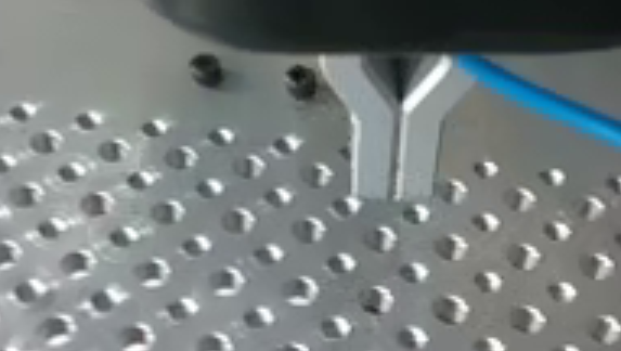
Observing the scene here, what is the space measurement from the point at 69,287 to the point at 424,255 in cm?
9.6

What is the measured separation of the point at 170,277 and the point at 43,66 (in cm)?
9.0

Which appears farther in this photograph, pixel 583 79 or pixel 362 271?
pixel 583 79

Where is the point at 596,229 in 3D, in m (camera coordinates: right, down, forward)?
(0.082, 0.015, 0.283)

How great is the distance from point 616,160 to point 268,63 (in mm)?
112

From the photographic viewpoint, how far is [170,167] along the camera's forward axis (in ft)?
0.946

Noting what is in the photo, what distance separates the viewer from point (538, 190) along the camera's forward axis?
290 mm

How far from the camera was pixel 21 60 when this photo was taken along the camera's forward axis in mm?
312

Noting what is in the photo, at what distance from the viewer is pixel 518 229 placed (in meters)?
0.281

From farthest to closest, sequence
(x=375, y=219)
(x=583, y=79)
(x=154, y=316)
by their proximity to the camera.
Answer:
1. (x=583, y=79)
2. (x=375, y=219)
3. (x=154, y=316)

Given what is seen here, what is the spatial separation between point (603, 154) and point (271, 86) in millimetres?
104

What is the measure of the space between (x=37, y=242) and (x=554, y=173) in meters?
0.150

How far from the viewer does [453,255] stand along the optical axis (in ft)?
0.900

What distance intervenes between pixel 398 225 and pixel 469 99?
0.185ft

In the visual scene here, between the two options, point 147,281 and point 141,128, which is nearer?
point 147,281

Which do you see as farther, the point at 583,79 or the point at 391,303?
the point at 583,79

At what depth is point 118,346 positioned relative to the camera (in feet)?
0.827

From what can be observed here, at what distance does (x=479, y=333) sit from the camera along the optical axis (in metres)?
0.260

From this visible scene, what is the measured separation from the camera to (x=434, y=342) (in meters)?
0.257

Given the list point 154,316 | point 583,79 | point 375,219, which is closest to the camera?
point 154,316

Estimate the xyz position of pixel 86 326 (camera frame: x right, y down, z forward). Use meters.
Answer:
(-0.057, 0.038, 0.255)

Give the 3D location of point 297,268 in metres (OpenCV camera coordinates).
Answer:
(-0.004, 0.025, 0.269)

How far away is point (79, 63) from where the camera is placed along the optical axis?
0.312m
